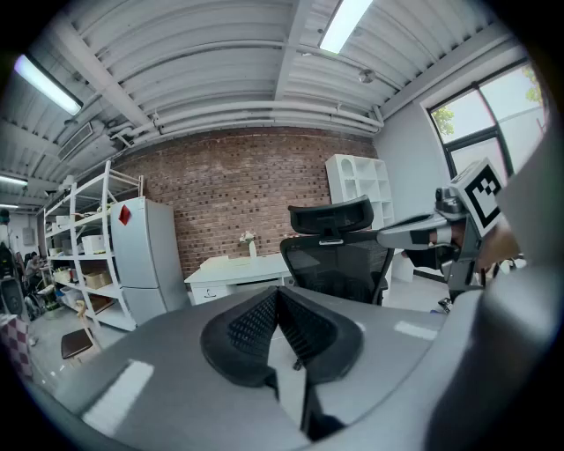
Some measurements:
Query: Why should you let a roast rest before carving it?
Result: Resting helps the meat keep its juices when it is cut.
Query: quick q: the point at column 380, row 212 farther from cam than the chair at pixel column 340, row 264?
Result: yes
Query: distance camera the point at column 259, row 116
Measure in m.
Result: 1.45 metres
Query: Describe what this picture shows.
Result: A wide fisheye view over a grey surface with dark gripper fingers in front, showing a room with a black mesh office chair, a white desk, a fridge, shelves and a brick wall.
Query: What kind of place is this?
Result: An indoor workshop or office space
